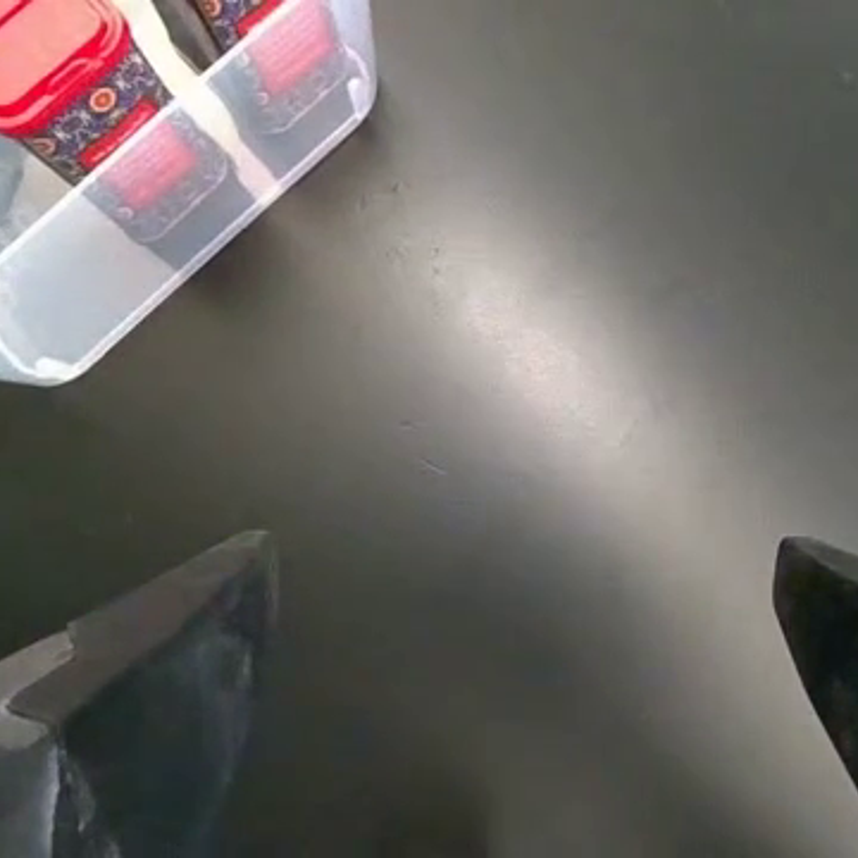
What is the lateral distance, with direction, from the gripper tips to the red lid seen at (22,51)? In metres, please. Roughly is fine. Left 0.13 m.
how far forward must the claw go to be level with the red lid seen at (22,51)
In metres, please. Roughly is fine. ~0.13 m.
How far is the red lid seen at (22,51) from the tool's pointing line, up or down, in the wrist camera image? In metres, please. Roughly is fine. Up 0.08 m.
